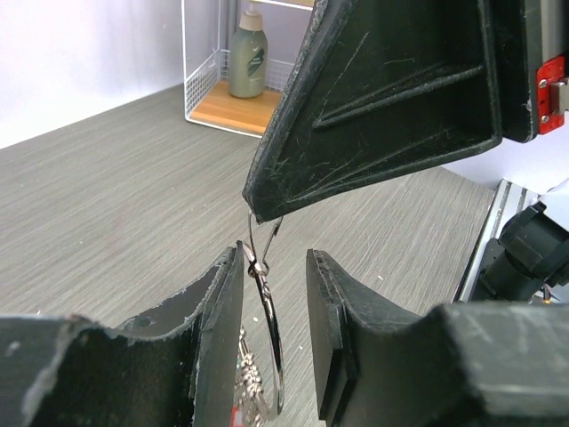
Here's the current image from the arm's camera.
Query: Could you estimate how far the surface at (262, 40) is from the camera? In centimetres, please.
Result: ~71 cm.
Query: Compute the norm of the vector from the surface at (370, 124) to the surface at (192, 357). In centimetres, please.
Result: ~8 cm.
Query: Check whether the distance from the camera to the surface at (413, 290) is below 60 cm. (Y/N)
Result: Y.
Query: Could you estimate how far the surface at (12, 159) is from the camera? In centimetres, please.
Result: ~55 cm.
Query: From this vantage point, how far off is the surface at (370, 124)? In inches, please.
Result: ~4 in.
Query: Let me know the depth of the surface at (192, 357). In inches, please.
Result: ~2 in.
